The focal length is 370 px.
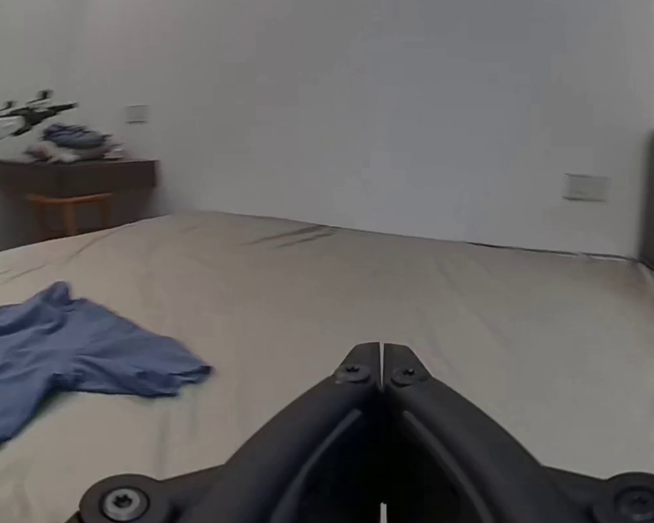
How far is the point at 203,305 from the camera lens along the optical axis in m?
0.835

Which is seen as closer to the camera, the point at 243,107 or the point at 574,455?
the point at 574,455

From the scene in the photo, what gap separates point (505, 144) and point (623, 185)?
0.502 meters

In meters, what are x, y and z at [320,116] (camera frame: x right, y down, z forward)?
(-0.035, -0.592, 1.460)

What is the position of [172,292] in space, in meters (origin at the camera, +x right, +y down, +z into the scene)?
(-0.382, 0.087, 0.890)

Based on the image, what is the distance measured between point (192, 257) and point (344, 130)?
768mm

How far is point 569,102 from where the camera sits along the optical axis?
3.603ft

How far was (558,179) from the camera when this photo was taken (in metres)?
1.181

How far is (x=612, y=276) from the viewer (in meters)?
1.151

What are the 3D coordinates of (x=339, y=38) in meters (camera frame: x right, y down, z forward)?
(0.029, -0.913, 1.357)

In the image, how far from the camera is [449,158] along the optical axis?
4.316 feet

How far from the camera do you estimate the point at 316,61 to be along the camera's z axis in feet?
4.637

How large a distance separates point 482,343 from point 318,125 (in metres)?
1.109

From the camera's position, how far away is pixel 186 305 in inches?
32.49

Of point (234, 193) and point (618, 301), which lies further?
point (234, 193)

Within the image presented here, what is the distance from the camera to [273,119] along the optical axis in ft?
5.046

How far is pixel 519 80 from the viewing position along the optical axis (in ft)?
3.770

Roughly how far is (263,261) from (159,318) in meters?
0.512

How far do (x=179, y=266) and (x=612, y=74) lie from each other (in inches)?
66.10

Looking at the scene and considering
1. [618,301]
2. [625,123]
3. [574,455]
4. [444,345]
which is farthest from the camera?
[625,123]

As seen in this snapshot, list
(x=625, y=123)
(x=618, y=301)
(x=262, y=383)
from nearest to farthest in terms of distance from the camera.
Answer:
1. (x=262, y=383)
2. (x=618, y=301)
3. (x=625, y=123)

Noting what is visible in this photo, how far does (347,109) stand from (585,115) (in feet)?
3.116
